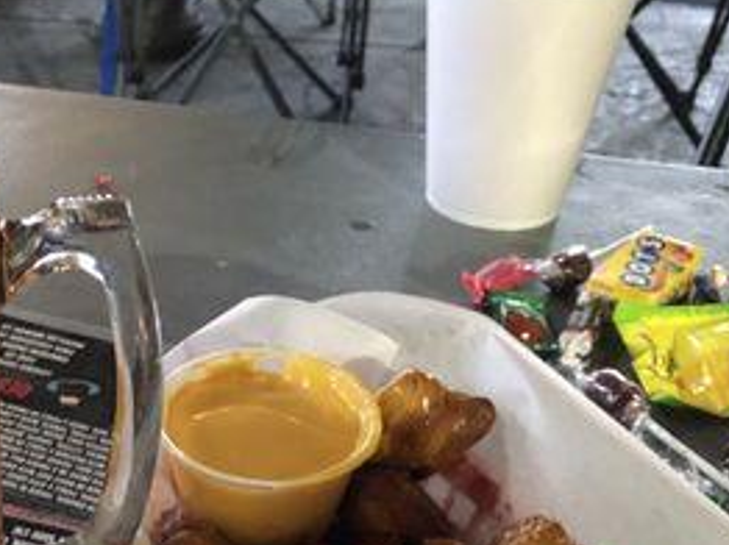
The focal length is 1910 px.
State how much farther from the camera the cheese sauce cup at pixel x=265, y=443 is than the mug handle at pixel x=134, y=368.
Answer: It's 81 mm deeper.
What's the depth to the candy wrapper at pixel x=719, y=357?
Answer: Looks like 690 mm.
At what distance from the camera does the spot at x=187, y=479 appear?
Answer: Roughly 569 mm.
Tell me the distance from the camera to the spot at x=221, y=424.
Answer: It's roughly 601 mm from the lens.
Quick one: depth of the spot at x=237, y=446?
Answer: I'd estimate 593 mm.
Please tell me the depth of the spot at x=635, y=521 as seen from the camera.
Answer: Looks like 557 mm.
